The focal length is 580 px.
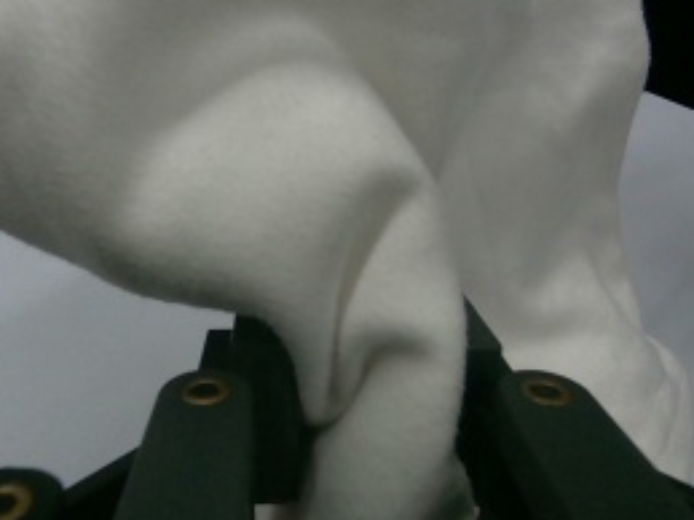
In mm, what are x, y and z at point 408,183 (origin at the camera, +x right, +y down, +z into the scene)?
(8, -10, 76)

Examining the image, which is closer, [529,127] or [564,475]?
[564,475]

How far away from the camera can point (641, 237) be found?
0.338m

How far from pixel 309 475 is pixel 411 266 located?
0.033 meters

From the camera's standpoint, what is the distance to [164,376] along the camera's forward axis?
0.822 ft

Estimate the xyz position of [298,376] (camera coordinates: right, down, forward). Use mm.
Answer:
(-7, 16, 79)

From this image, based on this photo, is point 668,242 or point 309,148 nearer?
point 309,148

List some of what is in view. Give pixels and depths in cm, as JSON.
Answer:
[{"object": "white cloth", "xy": [288, 140], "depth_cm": 7.1}]

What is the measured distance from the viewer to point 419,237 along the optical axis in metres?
0.076

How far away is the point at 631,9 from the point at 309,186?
0.094m

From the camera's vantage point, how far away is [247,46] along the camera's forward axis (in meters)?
0.074

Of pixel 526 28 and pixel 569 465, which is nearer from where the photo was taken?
pixel 569 465

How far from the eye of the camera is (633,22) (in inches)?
4.99

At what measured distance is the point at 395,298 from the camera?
0.240 ft

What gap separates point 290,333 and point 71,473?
189mm

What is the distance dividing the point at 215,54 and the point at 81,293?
0.240 m

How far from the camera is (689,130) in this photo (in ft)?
1.367

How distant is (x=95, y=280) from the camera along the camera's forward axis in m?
0.285
